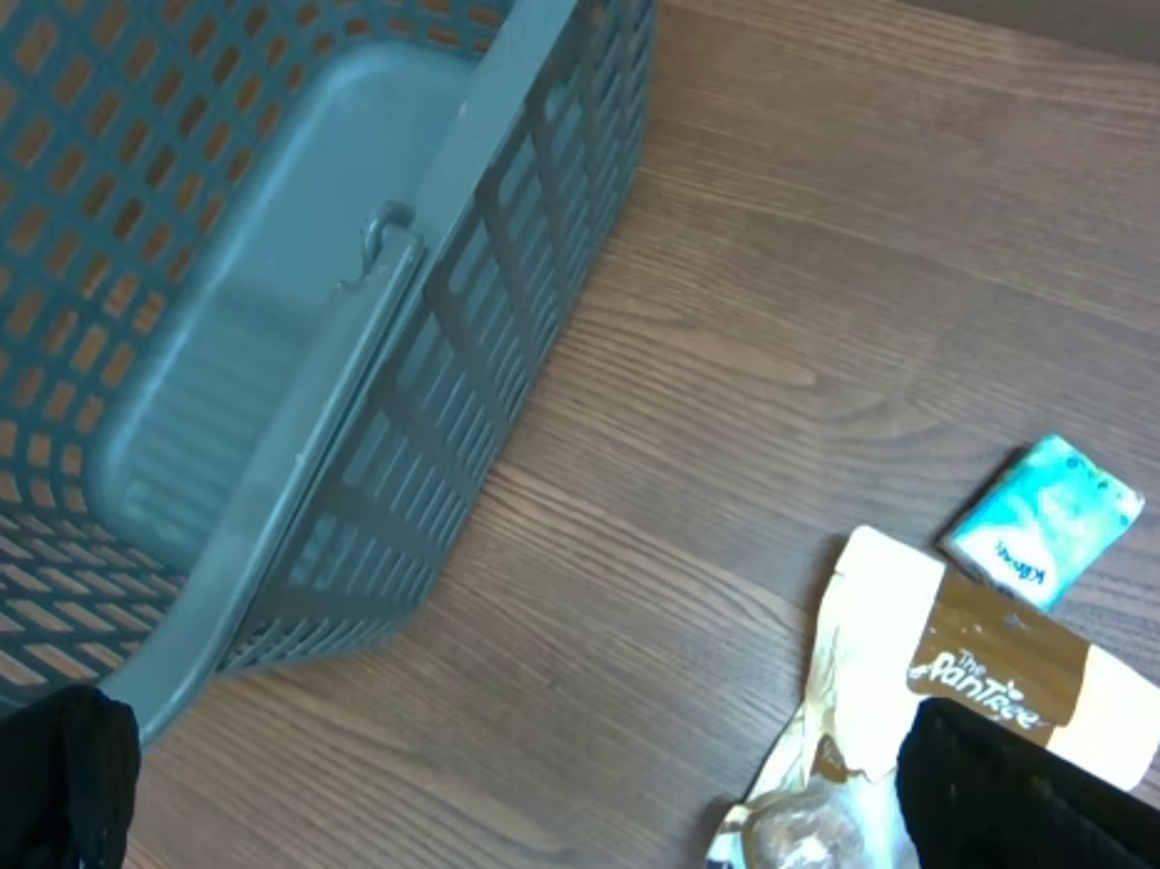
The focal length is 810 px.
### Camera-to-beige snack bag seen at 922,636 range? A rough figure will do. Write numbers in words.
Thirty-six centimetres.

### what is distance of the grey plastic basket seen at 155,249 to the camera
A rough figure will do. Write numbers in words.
Forty-seven centimetres.

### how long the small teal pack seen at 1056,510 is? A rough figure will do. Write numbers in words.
Seven centimetres.

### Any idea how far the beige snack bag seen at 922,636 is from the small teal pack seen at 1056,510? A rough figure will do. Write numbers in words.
Nine centimetres.

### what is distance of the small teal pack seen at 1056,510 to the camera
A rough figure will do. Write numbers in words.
Thirty-eight centimetres.

